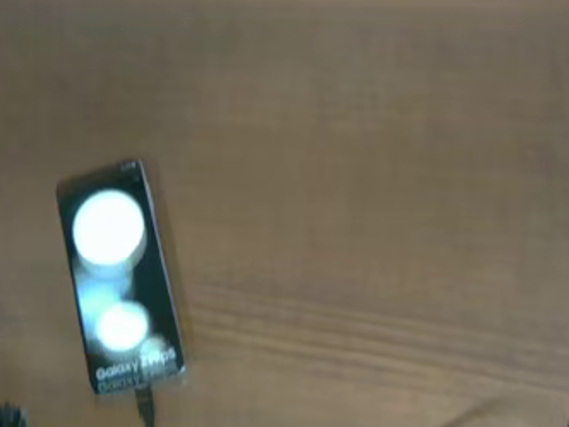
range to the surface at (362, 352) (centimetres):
37.1
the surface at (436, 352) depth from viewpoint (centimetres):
36.3
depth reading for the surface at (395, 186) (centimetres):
39.6
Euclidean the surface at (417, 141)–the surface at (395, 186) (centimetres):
3.7
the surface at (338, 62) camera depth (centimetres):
42.9
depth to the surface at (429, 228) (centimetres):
38.5
